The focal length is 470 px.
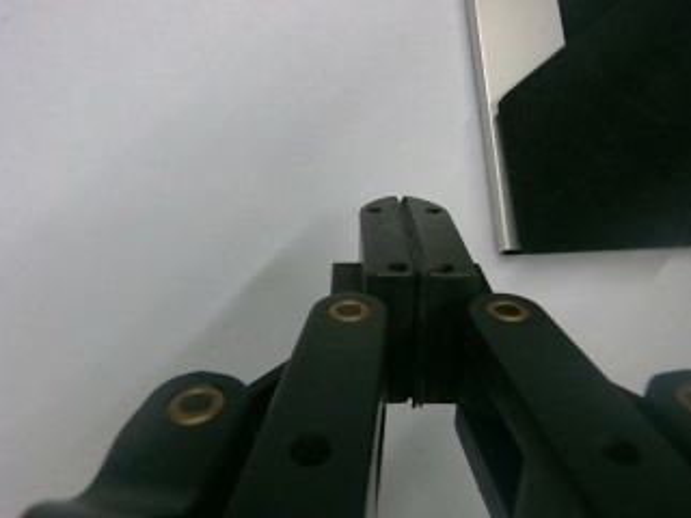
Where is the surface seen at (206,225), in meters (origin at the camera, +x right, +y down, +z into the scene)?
(-0.038, -0.009, 0.132)

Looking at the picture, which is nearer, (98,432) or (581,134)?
(98,432)

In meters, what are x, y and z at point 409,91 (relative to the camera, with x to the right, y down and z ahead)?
(0.020, -0.053, 0.146)

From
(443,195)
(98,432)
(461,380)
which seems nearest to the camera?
(461,380)

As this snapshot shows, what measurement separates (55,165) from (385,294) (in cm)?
10.6

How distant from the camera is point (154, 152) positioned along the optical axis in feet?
0.45

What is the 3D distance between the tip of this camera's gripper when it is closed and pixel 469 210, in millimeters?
42

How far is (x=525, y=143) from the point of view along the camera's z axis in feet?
0.47

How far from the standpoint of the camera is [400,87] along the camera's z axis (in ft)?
0.48

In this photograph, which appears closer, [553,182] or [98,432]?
[98,432]

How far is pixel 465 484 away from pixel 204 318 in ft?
0.27

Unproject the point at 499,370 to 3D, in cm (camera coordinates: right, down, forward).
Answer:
(2.2, 1.6, 6.4)

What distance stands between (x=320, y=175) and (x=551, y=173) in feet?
0.23

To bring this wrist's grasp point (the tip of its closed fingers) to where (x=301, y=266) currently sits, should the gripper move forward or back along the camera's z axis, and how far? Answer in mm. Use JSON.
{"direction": "forward", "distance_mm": 24}

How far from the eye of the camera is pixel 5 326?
122 mm

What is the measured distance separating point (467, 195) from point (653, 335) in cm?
6.9

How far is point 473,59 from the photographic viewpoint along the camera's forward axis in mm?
152

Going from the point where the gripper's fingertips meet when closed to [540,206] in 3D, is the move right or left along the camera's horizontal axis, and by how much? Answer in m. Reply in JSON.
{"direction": "right", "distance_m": 0.049}

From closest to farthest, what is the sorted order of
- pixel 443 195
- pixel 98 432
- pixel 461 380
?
pixel 461 380, pixel 98 432, pixel 443 195

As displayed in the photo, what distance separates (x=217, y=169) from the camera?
0.446ft

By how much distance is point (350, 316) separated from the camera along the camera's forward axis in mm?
77

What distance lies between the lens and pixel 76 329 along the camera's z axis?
0.12m

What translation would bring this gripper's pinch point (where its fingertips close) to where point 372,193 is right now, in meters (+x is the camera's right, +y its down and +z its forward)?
(-0.002, -0.015, 0.030)

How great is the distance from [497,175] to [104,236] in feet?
0.37

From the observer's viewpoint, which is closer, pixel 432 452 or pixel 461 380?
pixel 461 380

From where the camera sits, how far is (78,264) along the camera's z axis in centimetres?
12.7

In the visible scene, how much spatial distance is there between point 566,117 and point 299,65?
0.09 meters
